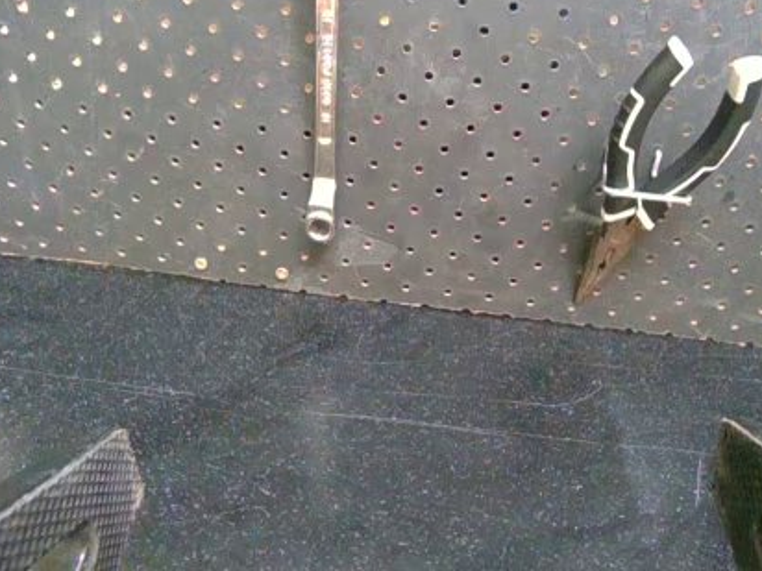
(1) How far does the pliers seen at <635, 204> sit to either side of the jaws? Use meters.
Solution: Right 0.102 m
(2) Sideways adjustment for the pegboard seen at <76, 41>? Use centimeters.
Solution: Left 19.9 cm
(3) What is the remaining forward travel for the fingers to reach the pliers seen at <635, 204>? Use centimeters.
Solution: ~22.2 cm
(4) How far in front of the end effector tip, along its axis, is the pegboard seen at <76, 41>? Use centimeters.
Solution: ~25.6 cm
